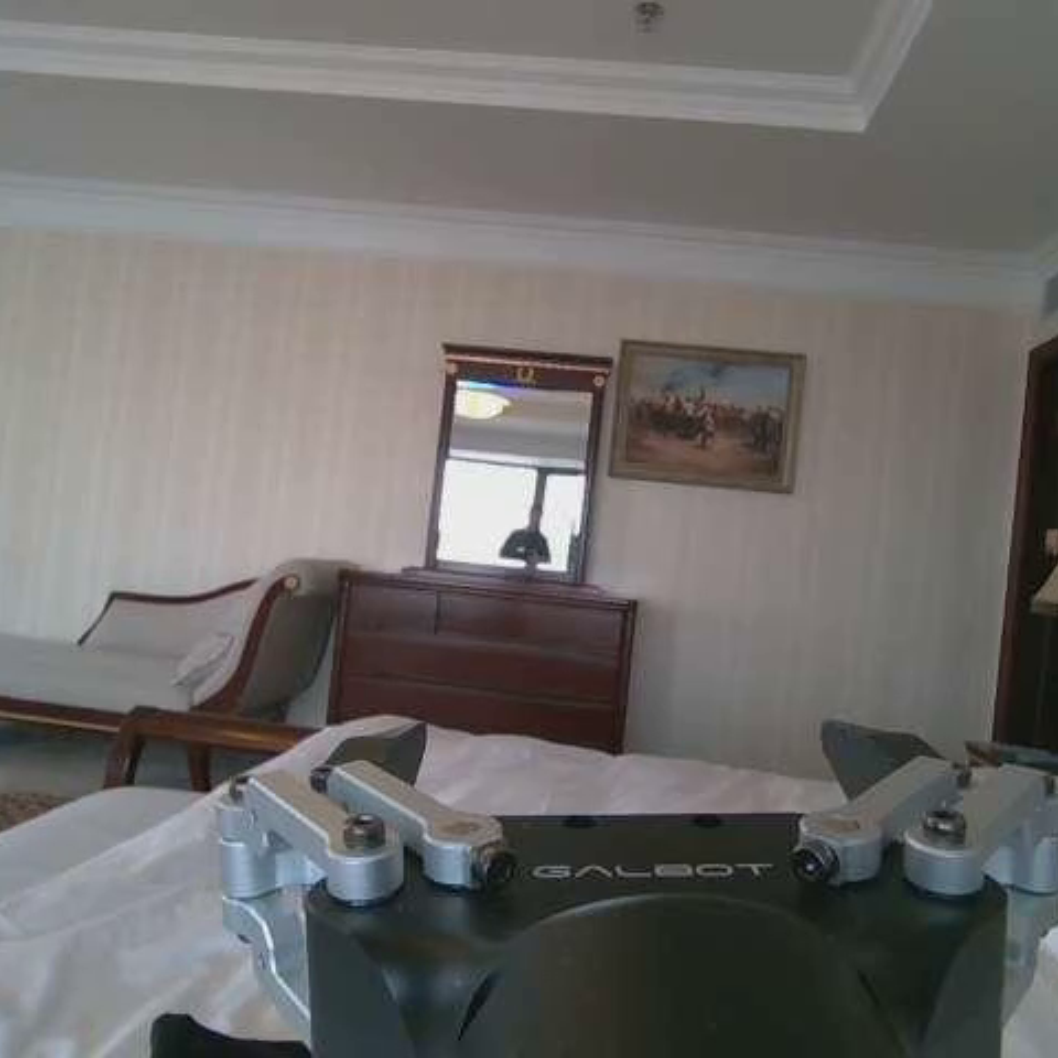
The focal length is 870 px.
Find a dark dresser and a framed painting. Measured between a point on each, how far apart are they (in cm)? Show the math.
Dark dresser: pixel (450, 651), depth ≈ 326.4 cm
Framed painting: pixel (704, 417), depth ≈ 367.6 cm
Gap in the image plane ≈ 137.5 cm
Depth gap = 367.6 - 326.4 = 41.2 cm
Straight-line distance = √(gap in the image plane² + depth gap²) = √(137.5² + 41.2²) = 143.5 cm
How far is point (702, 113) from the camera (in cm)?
275.6
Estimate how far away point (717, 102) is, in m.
2.749
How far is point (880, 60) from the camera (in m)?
2.489
